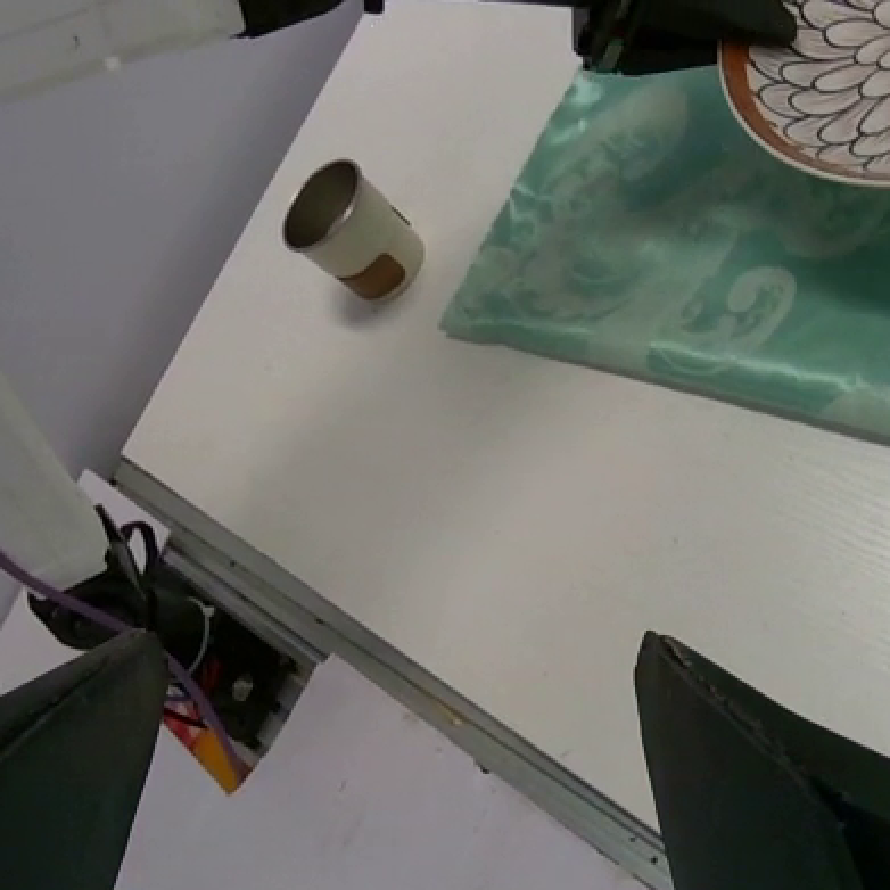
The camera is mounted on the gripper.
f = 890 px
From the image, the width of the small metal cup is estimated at 2.6 inches.
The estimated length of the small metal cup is 4.2 inches.
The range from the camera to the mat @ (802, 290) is 18.4 inches.
